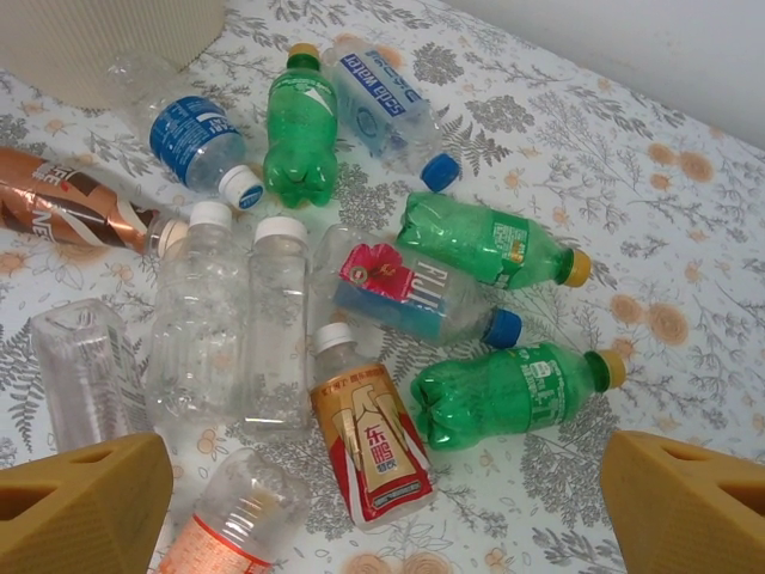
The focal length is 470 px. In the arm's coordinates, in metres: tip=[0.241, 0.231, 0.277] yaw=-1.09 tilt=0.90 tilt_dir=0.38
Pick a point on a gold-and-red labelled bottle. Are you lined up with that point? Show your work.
Gold-and-red labelled bottle: at (369, 443)
Going straight down, the gripper lands at: (343, 487)
Error right in the picture ≈ 0.015 m
Error up in the picture ≈ 0.025 m
Picture right, in the arm's axes = (cos(yaw), sin(yaw)) = (cos(-1.09), sin(-1.09)) = (0.462, -0.887)
Picture up, in the arm's axes = (-sin(yaw), cos(yaw)) = (0.887, 0.462)
Move = error right × picture right + error up × picture up = 0.015 × (0.462, -0.887) + 0.025 × (0.887, 0.462) = (0.029, -0.002) m
New position = tip + move = (0.241, 0.231) + (0.029, -0.002) = (0.270, 0.229) m
Distance to move = √(0.029² + (-0.002)²) = 0.029 m
Lined up (within 0.02 m)? 0.029 ≥ 0.02, so no
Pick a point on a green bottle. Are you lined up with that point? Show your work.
Green bottle: at (514, 395)
Going straight down, the gripper lands at: (343, 487)
Error right in the picture ≈ 0.113 m
Error up in the picture ≈ 0.057 m
Picture right, in the arm's axes = (cos(yaw), sin(yaw)) = (cos(-1.09), sin(-1.09)) = (0.462, -0.887)
Picture up, in the arm's axes = (-sin(yaw), cos(yaw)) = (0.887, 0.462)
Move = error right × picture right + error up × picture up = 0.113 × (0.462, -0.887) + 0.057 × (0.887, 0.462) = (0.103, -0.074) m
New position = tip + move = (0.241, 0.231) + (0.103, -0.074) = (0.344, 0.157) m
Distance to move = √(0.103² + (-0.074)²) = 0.127 m
Lined up (within 0.02 m)? 0.127 ≥ 0.02, so no
